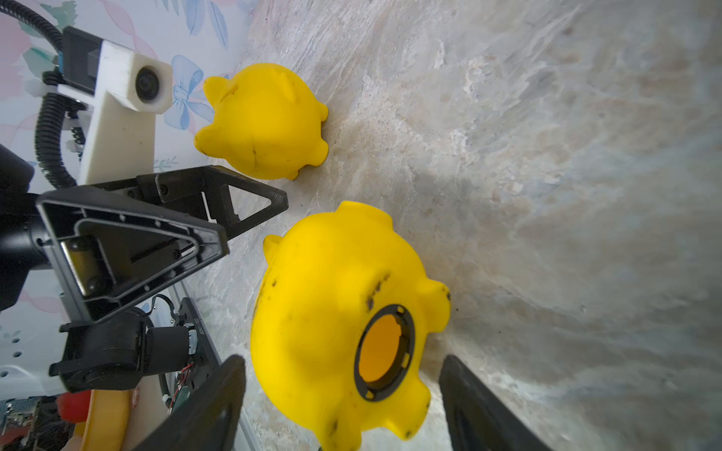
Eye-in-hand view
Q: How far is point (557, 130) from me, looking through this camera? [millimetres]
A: Approx. 144 millimetres.
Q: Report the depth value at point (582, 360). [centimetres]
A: Approx. 12.0 centimetres.
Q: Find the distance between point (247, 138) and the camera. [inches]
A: Approx. 9.3 inches.
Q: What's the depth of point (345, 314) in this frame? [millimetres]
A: Approx. 101 millimetres.
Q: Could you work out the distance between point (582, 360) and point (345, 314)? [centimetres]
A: Approx. 11.8 centimetres.
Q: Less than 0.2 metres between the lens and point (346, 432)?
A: Yes.
